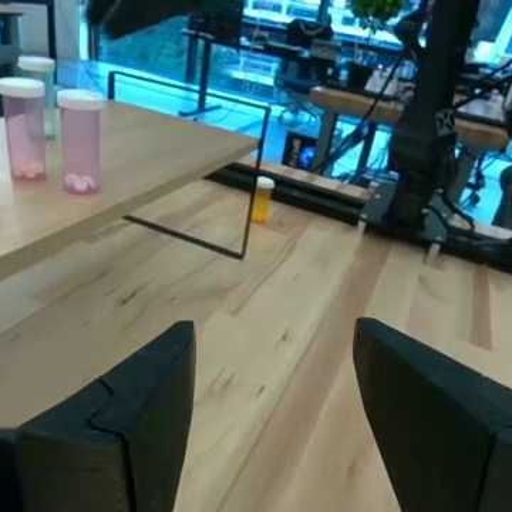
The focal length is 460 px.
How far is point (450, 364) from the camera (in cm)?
7.9
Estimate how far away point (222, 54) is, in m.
3.983
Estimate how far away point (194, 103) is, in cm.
421.0
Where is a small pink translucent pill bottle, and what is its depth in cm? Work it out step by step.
Location: (20, 90)
Endpoints: (21, 78), (23, 179)
Size in pixels = sqrt((23 - 21)^2 + (179 - 78)^2) = 101 px
Physical size ≈ 6.4 cm
Depth = focal length * physical size / size in pixels = 460 * 6.4 / 101 = 29.1 cm
